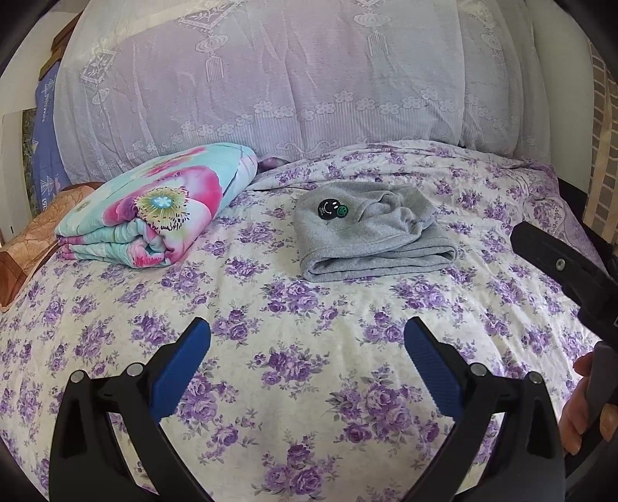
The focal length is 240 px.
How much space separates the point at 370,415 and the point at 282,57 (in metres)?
0.73

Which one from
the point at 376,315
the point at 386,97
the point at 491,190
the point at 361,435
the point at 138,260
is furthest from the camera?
the point at 386,97

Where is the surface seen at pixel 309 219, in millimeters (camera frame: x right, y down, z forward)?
(4, -53, 364)

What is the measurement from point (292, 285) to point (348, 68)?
0.55 m

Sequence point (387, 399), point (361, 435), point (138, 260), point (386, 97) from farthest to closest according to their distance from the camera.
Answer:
point (386, 97), point (138, 260), point (387, 399), point (361, 435)

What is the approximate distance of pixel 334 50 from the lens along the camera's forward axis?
0.44 m

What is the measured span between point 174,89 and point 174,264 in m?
0.56

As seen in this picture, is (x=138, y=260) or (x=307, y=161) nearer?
(x=138, y=260)

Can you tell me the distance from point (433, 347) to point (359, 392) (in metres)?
0.12

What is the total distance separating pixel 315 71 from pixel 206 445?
0.72 metres

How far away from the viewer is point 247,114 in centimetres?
55.4

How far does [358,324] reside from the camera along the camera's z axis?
0.789 ft

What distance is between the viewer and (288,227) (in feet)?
1.43

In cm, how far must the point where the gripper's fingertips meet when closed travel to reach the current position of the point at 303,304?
14.2

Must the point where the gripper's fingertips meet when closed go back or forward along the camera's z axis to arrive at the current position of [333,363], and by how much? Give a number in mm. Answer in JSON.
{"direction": "forward", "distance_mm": 72}

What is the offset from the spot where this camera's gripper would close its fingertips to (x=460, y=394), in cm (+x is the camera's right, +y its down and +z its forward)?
(5.0, 1.0, -7.5)

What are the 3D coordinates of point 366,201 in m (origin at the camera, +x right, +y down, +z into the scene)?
(0.091, -0.080, 0.351)

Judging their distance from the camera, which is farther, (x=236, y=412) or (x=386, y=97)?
(x=386, y=97)

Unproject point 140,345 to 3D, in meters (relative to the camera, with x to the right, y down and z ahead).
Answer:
(-0.176, 0.097, 0.194)

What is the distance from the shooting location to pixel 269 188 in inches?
22.77

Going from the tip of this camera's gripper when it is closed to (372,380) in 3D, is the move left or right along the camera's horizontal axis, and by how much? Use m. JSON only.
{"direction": "right", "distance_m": 0.058}

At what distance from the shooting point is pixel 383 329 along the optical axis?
0.23 metres

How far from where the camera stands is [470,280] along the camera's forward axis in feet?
0.94

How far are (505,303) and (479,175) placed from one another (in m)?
0.39

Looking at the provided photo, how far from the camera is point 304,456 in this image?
0.424 ft

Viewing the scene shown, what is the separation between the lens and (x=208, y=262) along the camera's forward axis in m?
0.33

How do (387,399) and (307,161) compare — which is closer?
(387,399)
